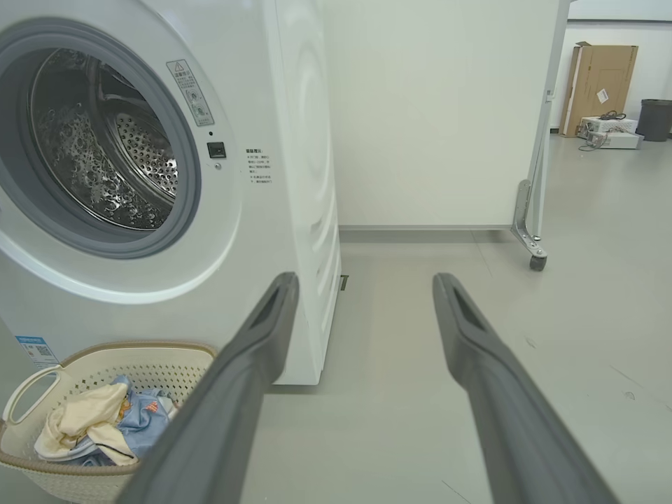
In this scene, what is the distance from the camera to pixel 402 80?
0.942 metres

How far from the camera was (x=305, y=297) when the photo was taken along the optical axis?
549 millimetres

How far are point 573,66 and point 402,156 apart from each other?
2.384 metres

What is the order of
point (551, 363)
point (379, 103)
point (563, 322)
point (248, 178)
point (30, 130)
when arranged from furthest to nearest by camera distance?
point (379, 103) > point (563, 322) > point (551, 363) > point (30, 130) > point (248, 178)

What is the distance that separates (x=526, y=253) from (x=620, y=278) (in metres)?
0.261

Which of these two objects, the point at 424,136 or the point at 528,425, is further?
the point at 424,136

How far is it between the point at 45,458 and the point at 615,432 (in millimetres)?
864

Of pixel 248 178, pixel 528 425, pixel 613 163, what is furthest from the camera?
pixel 613 163

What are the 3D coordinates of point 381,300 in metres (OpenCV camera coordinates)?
(0.121, 0.128, 0.900)

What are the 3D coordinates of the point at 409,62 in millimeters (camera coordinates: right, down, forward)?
(191, -496, 922)

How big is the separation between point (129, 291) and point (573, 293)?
1013 millimetres

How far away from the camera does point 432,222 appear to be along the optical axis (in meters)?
1.113

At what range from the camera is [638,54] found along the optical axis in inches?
93.68

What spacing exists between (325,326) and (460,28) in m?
0.805

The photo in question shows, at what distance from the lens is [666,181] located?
1.614 metres

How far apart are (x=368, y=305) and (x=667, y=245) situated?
40.82 inches

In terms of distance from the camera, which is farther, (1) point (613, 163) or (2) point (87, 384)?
(1) point (613, 163)

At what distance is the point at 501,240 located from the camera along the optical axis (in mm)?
1171

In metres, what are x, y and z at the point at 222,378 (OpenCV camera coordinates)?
(-0.024, 0.026, 0.071)

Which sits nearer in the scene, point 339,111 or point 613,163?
point 339,111

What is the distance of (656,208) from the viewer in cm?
131.7

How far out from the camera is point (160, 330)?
0.589 m

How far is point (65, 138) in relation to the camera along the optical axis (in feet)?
2.056
